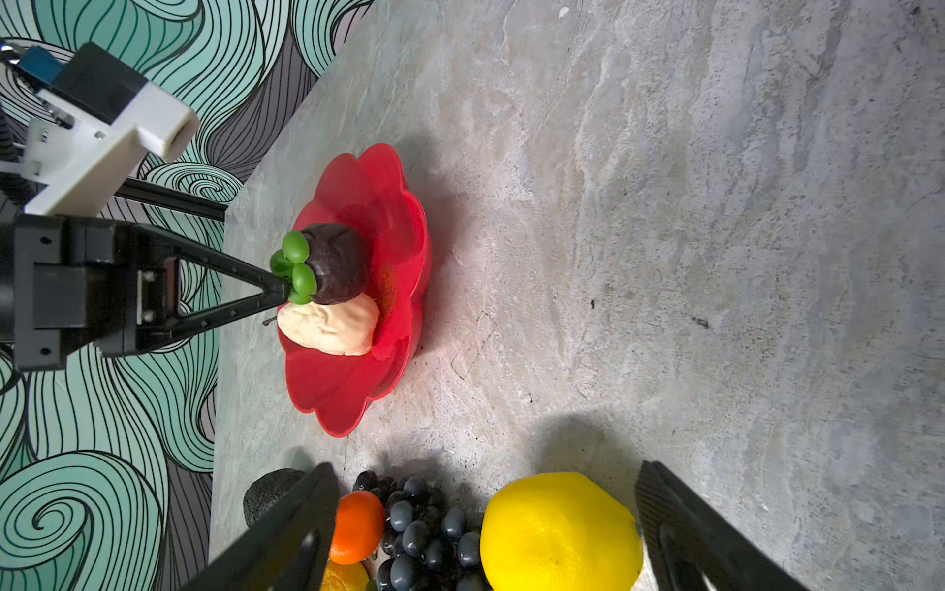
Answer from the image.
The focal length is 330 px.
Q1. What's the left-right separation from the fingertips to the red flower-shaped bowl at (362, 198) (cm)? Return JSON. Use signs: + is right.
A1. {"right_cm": -12.9}

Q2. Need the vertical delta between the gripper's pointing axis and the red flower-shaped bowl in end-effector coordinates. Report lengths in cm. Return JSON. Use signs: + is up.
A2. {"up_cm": 1.1}

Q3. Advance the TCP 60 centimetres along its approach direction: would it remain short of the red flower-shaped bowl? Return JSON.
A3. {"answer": false}

